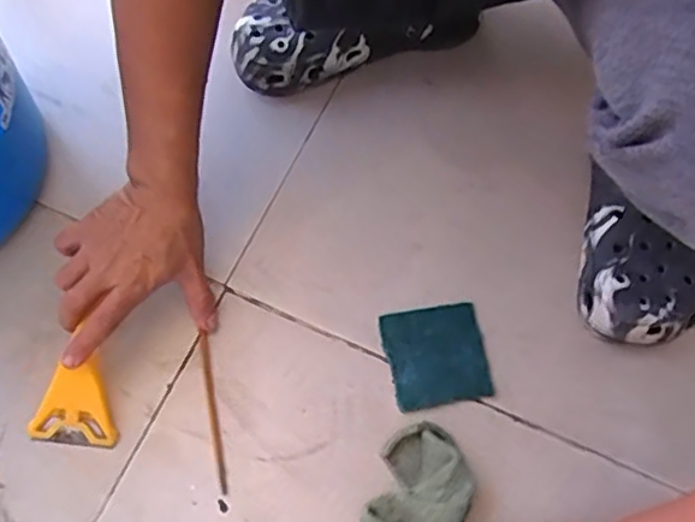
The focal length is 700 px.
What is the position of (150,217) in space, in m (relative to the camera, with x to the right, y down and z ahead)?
(-0.140, -0.031, 0.499)

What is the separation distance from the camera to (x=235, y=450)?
1.677 feet

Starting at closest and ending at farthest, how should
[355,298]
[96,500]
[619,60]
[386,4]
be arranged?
1. [619,60]
2. [386,4]
3. [96,500]
4. [355,298]

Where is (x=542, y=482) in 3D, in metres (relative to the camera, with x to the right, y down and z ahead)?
(0.142, 0.161, 0.510)

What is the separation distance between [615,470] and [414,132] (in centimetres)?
31.7

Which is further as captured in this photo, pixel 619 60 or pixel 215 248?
pixel 215 248

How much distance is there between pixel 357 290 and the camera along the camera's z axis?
565mm

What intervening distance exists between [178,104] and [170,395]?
0.214 meters

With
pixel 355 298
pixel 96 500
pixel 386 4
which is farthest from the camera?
pixel 355 298

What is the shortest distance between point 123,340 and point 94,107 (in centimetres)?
23.1

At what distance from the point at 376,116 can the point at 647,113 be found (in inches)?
14.71

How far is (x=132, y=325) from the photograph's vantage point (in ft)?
1.743

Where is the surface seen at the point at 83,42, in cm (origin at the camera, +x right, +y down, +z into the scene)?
(-24.7, -20.5, 65.8)

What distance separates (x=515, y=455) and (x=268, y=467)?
0.181 meters

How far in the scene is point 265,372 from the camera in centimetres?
53.4

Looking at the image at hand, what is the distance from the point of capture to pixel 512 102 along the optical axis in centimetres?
61.7

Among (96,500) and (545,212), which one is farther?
(545,212)

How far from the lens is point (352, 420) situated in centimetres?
52.0

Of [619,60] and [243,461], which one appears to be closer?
[619,60]

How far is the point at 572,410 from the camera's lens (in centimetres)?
53.1

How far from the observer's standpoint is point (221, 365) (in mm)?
535

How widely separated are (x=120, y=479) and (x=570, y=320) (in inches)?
14.15

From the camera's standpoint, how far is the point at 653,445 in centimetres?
52.3
